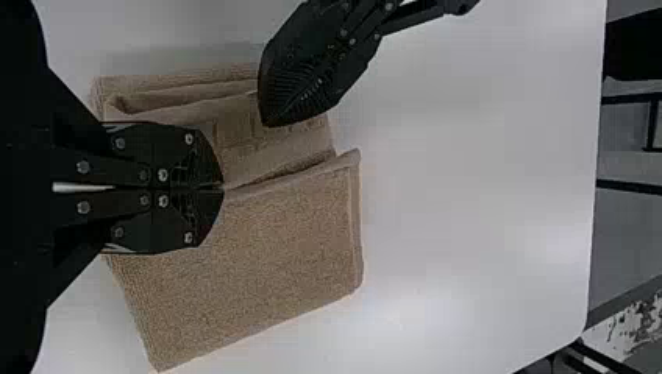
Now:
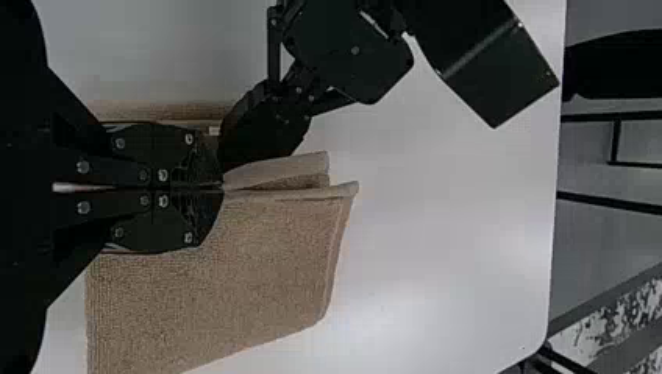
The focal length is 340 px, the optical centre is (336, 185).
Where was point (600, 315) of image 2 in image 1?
[635, 309]
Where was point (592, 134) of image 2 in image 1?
[628, 117]
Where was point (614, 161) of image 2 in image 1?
[650, 147]
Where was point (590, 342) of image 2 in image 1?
[624, 337]
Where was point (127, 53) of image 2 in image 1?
[149, 24]
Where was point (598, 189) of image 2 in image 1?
[633, 176]
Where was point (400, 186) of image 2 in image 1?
[429, 163]
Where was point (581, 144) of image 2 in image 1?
[616, 127]
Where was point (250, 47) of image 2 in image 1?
[273, 17]
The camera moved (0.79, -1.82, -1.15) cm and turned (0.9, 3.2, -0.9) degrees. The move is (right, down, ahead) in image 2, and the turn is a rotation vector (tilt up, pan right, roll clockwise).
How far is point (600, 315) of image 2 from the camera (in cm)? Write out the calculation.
Same point in image 1: (635, 309)
Lens distortion: small
With the camera's turn undone = (635, 309) rotated by (-0.9, -3.2, 0.9) degrees = (603, 314)
Disparity in x = 603 - 600 = 3 px, too small to triangulate
Estimated depth: about 243.0 cm
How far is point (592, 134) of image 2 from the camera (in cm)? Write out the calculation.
Same point in image 1: (628, 117)
Lens distortion: small
With the camera's turn undone = (628, 117) rotated by (-0.9, -3.2, 0.9) degrees = (597, 130)
Disparity in x = 597 - 592 = 5 px, too small to triangulate
Estimated depth: about 206.4 cm
